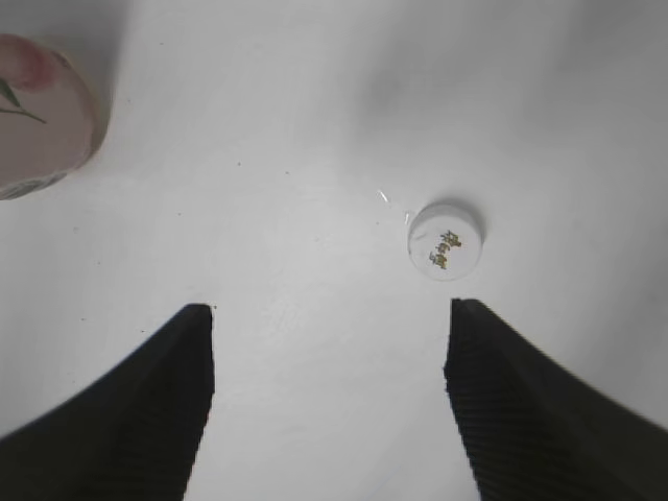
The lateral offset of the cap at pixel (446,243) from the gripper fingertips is 4.7 centimeters right.
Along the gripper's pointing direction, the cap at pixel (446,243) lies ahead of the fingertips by 8.1 centimeters.
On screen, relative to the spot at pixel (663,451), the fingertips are higher.
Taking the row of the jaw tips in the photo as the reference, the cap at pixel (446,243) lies above it.
